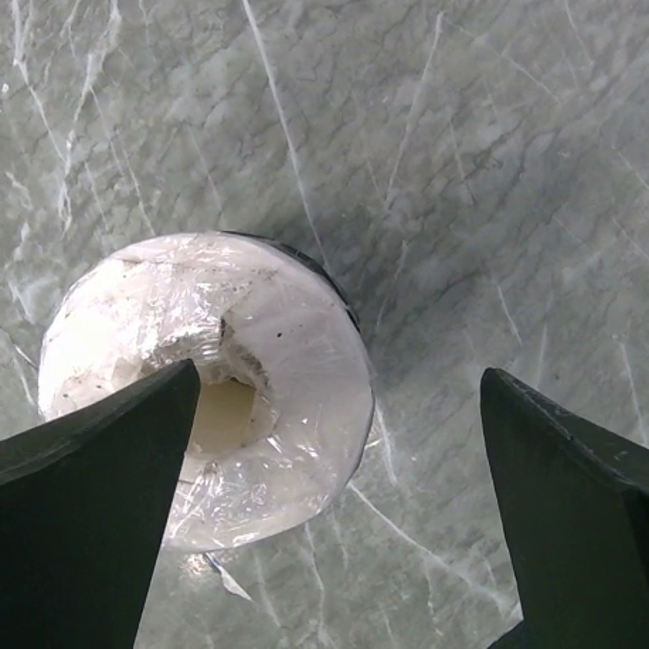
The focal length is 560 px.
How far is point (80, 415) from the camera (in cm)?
10.4
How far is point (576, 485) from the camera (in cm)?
8.5
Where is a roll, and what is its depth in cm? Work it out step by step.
Pixel: (261, 319)
Endpoints: (103, 261), (331, 500)
Span in pixels = √((331 − 103)² + (500 − 261)²) = 330 px
Actual span ≈ 9.9 cm
Distance = focal length × actual span ÷ span in pixels = 560 × 9.9 ÷ 330 = 16.8 cm
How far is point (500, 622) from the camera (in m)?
0.290
